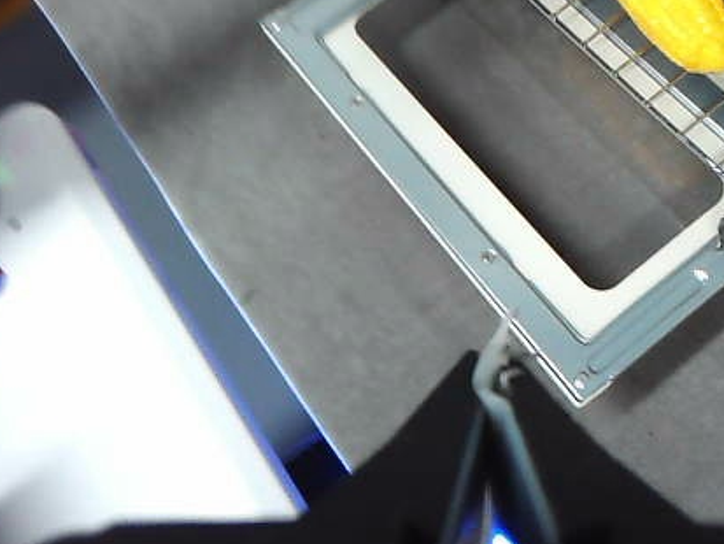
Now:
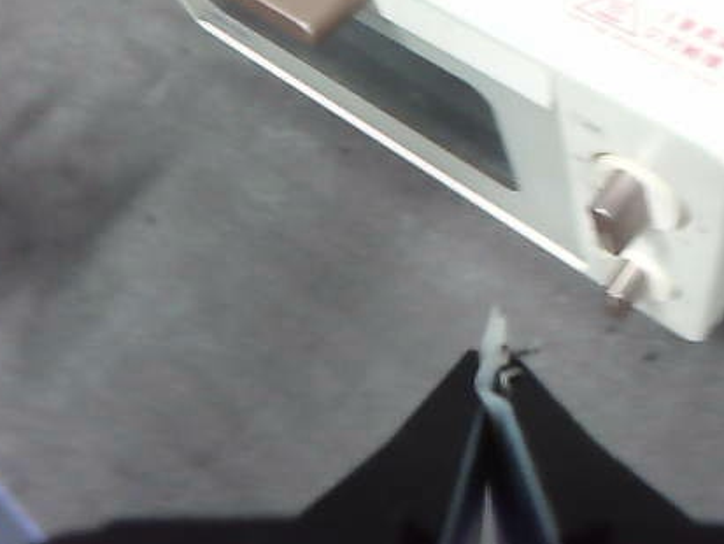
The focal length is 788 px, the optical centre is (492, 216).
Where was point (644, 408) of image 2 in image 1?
out of view
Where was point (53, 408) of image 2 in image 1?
[284, 230]
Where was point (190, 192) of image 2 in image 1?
[432, 60]
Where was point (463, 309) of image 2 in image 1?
[687, 223]
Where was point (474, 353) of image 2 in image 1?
on the gripper
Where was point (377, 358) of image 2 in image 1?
[595, 250]
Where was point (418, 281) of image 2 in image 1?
[645, 187]
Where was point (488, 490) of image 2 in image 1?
on the gripper
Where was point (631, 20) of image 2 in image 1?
out of view
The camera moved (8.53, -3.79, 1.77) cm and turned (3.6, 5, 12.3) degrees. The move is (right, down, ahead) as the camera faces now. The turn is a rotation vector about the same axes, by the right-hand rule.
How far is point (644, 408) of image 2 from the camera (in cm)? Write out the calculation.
Same point in image 1: out of view, so can't triangulate
Depth by eye ~ 38.2 cm
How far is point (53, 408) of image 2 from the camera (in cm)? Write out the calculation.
Same point in image 1: (284, 230)
Lens distortion: small
Without the rotation = (284, 230) rotated by (-3.6, -5, -12.3) degrees = (221, 333)
Shift in x = 221 - 53 = 168 px
Pixels from centre = 221 - 492 = -271 px
Depth = (focal length * move right - pixels from centre * move ahead) / shift = (788 * 8.53 - (-271) * 1.77) / 168 = (6721.64 - (-479.67)) / 168 = 7201.31 / 168 = 42.9 cm
